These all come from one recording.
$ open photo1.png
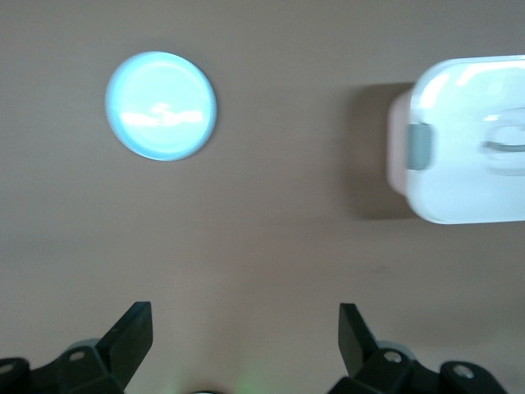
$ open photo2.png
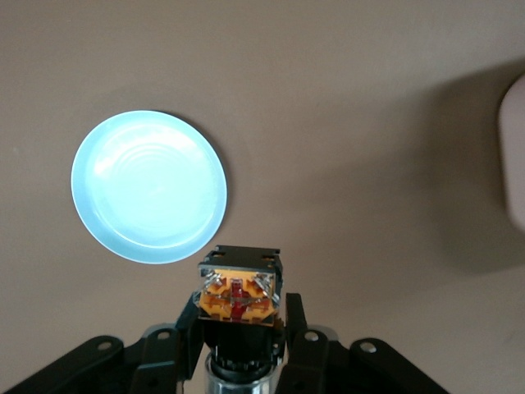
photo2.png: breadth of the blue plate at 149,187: 0.185 m
